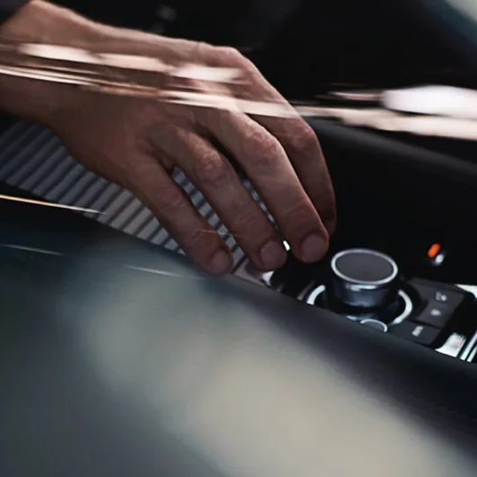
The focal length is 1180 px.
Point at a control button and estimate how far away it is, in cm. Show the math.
Pixel: (363, 279)
Endpoints: (331, 271), (398, 287)
Apparent size = √((398 - 331)² + (287 - 271)²) = 69 px
Real size ≈ 3.9 cm
Depth = focal length × real size / apparent size = 1180 × 3.9 / 69 = 66.7 cm
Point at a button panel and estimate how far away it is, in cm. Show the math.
Pixel: (429, 312)
Endpoints: (408, 340), (450, 285)
Apparent size = √((450 - 408)² + (340 - 285)²) = 69 px
Real size ≈ 3.9 cm
Depth = focal length × real size / apparent size = 1180 × 3.9 / 69 = 66.7 cm
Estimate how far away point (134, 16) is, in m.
0.669
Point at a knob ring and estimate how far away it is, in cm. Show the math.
Pixel: (364, 282)
Endpoints: (331, 264), (396, 274)
Apparent size = √((396 - 331)² + (274 - 264)²) = 66 px
Real size ≈ 3.7 cm
Depth = focal length × real size / apparent size = 1180 × 3.7 / 66 = 66.2 cm
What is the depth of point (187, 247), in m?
0.684
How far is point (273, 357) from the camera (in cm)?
63.7
